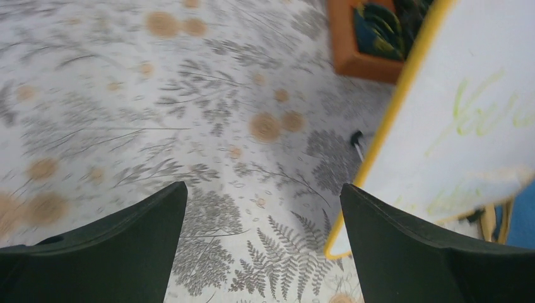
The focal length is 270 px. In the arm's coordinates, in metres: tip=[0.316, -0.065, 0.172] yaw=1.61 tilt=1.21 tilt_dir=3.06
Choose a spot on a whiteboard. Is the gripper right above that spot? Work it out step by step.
Whiteboard: at (450, 161)
Going straight down, the gripper lands at: (218, 216)
Error right in the picture ≈ 0.194 m
Error up in the picture ≈ 0.044 m
Picture right, in the arm's axes = (cos(yaw), sin(yaw)) = (cos(1.61), sin(1.61)) = (-0.039, 0.999)
Picture up, in the arm's axes = (-sin(yaw), cos(yaw)) = (-0.999, -0.039)
Move = error right · picture right + error up · picture up = 0.194 · (-0.039, 0.999) + 0.044 · (-0.999, -0.039) = (-0.052, 0.192) m
Goal = tip + move = (0.316, -0.065) + (-0.052, 0.192) = (0.264, 0.127) m
Distance to move = √((-0.052)² + 0.192²) = 0.199 m
Lined up (within 0.02 m)? 0.199 ≥ 0.02, so no
